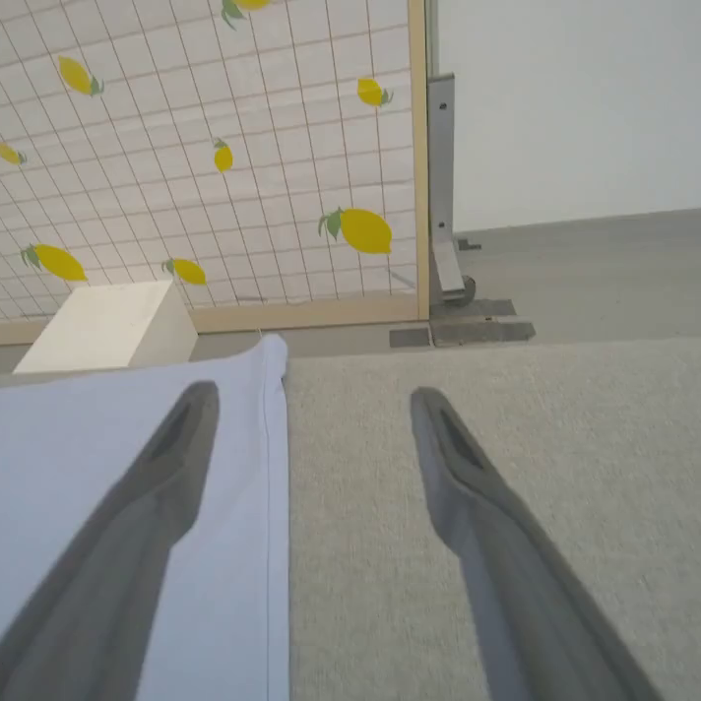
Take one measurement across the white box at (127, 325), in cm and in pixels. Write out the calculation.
Physical span ≈ 26.9 cm
Edge pixels: (41, 333), (191, 320)
Span in pixels = √((191 - 41)² + (333 - 320)²) = 151 px
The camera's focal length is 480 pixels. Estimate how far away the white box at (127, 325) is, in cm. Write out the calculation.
Depth = focal length × physical span / span in pixels = 480 × 26.9 / 151 = 85.5 cm
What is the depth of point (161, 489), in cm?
7.6
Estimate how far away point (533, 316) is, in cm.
84.4
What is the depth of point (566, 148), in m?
0.819
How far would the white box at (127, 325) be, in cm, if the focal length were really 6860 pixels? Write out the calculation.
Depth = focal length × physical span / span in pixels = 6860 × 26.9 / 151 = 1222.1 cm
